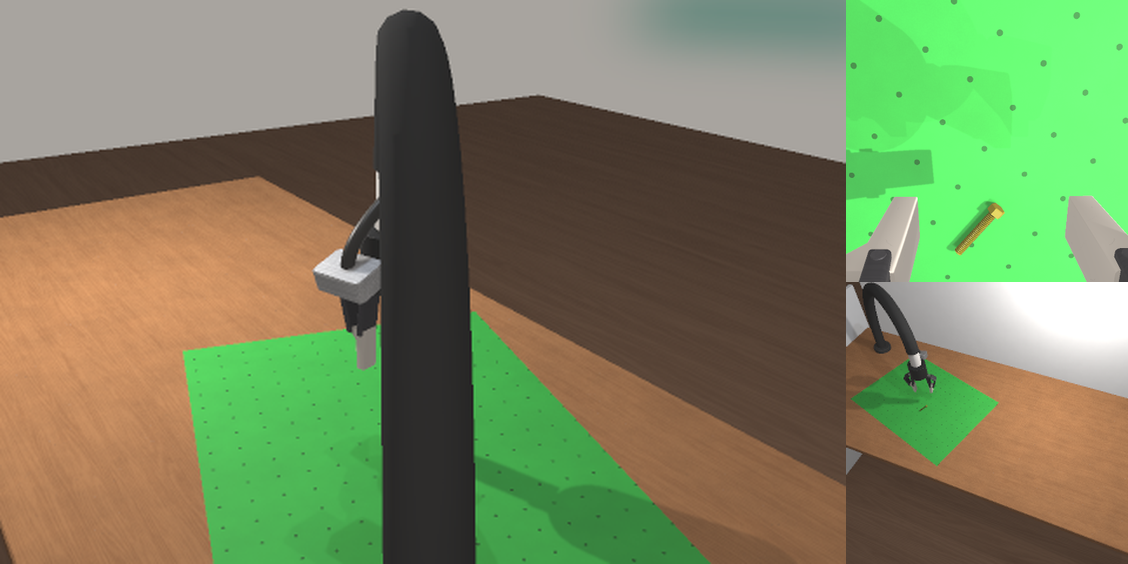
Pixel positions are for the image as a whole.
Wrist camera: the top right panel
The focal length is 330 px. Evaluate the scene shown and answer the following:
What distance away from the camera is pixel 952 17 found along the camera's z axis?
0.190 meters

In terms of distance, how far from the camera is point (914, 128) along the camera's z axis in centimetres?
20.5

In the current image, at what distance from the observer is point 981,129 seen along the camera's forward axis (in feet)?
0.679

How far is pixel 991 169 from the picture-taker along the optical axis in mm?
214

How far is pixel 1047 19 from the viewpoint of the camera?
193 mm

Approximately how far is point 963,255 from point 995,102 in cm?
10.8

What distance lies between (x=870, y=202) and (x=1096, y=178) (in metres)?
0.149

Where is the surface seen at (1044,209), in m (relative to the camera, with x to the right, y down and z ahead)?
(0.038, 0.045, 0.222)

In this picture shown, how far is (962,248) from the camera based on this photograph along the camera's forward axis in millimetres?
219

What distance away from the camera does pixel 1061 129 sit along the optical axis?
209mm

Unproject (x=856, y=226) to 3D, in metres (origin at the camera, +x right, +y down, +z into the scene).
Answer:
(-0.089, 0.058, 0.220)

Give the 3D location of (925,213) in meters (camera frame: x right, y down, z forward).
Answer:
(-0.042, 0.049, 0.220)

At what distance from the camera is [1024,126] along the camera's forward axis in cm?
20.8

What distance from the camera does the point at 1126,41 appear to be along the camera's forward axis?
0.198 metres
